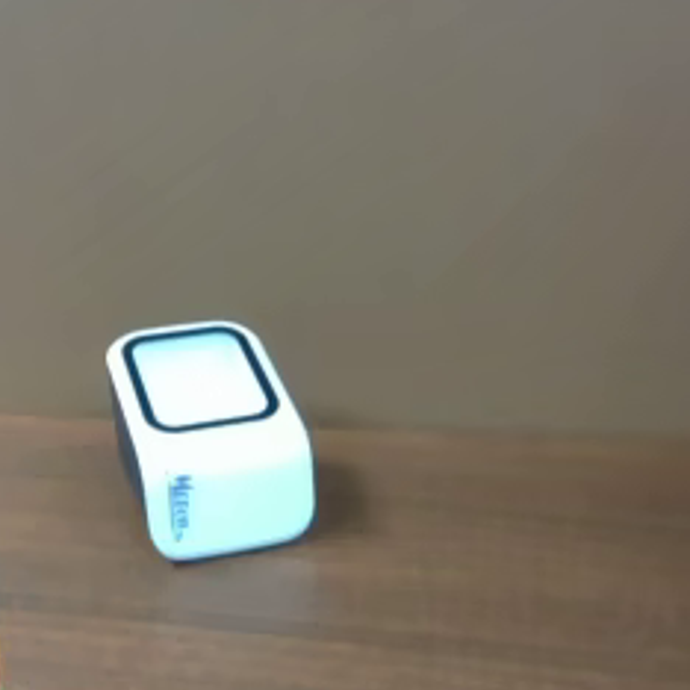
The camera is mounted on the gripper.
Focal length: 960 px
Suppose the picture is rotated 270 degrees counterclockwise. Is the white barcode scanner then in the top or bottom half?
Top

For the longest reach from an image edge to the white barcode scanner, should the arm enter from the right or left edge?
Right

